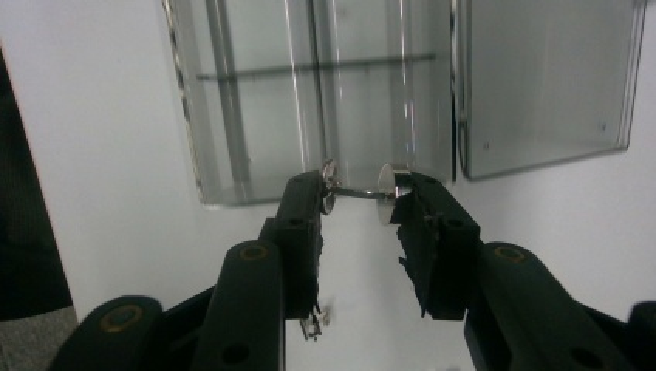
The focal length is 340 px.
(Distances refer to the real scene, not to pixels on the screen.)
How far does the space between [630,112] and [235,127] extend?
0.236 metres

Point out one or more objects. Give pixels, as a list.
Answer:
- small metal bolt (364, 192)
- clear compartment box (325, 99)

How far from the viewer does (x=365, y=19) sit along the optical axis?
0.601 feet

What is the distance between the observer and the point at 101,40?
0.593ft

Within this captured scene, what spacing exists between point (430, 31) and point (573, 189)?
13.5 cm

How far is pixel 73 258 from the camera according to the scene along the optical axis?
0.688 ft

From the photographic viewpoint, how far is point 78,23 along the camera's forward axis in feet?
0.584

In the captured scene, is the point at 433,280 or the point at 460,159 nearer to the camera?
the point at 433,280

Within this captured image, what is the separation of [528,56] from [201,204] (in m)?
0.210

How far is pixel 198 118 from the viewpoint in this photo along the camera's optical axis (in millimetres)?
192

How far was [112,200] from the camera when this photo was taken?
0.661 ft

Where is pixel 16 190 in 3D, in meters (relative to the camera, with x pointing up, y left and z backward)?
(-0.004, 0.218, -0.234)

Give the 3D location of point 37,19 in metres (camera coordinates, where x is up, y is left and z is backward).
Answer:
(0.088, 0.153, -0.177)

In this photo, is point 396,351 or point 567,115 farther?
point 396,351

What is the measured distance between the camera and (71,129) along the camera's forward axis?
0.191 m

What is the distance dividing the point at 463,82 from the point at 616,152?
4.32 inches

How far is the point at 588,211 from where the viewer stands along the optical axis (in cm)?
21.7

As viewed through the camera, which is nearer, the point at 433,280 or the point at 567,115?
the point at 433,280
